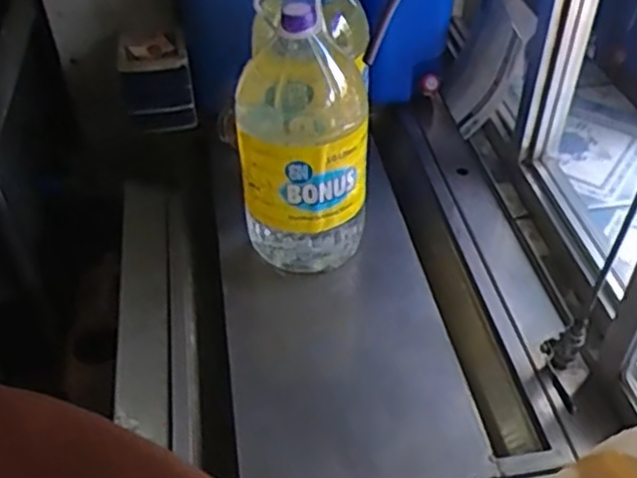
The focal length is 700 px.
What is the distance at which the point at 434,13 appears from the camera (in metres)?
1.502

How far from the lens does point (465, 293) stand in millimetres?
1248

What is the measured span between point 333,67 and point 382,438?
0.546 meters

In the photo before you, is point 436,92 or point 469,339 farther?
point 436,92

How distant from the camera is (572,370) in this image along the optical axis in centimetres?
106.3

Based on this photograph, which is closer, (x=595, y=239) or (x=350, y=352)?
(x=350, y=352)

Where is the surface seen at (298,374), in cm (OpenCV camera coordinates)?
(-3.1, 20.7, 108.0)

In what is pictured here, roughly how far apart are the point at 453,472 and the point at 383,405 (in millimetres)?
140

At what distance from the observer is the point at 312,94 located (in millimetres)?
1299

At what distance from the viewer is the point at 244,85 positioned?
42.54 inches

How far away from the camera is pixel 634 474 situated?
1.591 feet

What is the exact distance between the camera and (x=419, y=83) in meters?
1.643

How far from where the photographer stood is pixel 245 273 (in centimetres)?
121.0

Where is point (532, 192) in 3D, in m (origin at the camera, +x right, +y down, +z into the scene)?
(0.422, -0.092, 1.390)

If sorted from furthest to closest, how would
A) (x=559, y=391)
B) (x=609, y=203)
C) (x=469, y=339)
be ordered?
(x=609, y=203)
(x=469, y=339)
(x=559, y=391)

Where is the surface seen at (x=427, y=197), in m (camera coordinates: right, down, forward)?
(0.219, -0.083, 1.408)

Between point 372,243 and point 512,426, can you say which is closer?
point 512,426

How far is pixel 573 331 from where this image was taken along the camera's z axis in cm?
102.2

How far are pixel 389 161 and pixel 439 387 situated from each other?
0.641 meters

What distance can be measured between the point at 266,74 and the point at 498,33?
665mm

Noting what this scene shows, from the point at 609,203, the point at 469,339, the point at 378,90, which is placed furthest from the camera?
the point at 378,90

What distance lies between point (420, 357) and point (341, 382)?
0.412 feet

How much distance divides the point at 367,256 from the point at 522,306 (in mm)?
273
